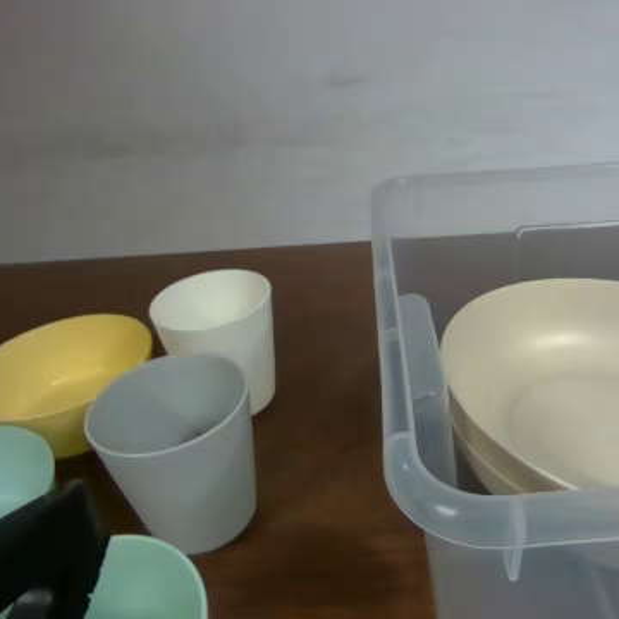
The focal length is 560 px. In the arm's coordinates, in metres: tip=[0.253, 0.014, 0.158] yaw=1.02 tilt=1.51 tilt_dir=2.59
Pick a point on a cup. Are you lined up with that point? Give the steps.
Cup: pixel (167, 420)
Spot straight below the gripper: below the picture
Error right in the picture ≈ -0.119 m
Error up in the picture ≈ 0.164 m
Picture right, in the arm's axes = (cos(yaw), sin(yaw)) = (cos(1.02), sin(1.02)) = (0.523, 0.852)
Picture up, in the arm's axes = (-sin(yaw), cos(yaw)) = (-0.852, 0.523)
Move = error right * picture right + error up * picture up = -0.119 * (0.523, 0.852) + 0.164 * (-0.852, 0.523) = (-0.202, -0.016) m
New position = tip + move = (0.253, 0.014) + (-0.202, -0.016) = (0.051, -0.002) m
Distance to move = sqrt((-0.202)^2 + (-0.016)^2) = 0.203 m
Lined up (within 0.02 m)? 0.203 >= 0.02, so no
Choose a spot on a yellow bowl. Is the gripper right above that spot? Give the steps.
Yellow bowl: pixel (30, 387)
Spot straight below the gripper: below the picture
Error right in the picture ≈ -0.256 m
Error up in the picture ≈ 0.251 m
Picture right, in the arm's axes = (cos(yaw), sin(yaw)) = (cos(1.02), sin(1.02)) = (0.523, 0.852)
Picture up, in the arm's axes = (-sin(yaw), cos(yaw)) = (-0.852, 0.523)
Move = error right * picture right + error up * picture up = -0.256 * (0.523, 0.852) + 0.251 * (-0.852, 0.523) = (-0.348, -0.087) m
New position = tip + move = (0.253, 0.014) + (-0.348, -0.087) = (-0.095, -0.073) m
Distance to move = sqrt((-0.348)^2 + (-0.087)^2) = 0.359 m
Lined up (within 0.02 m)? 0.359 >= 0.02, so no
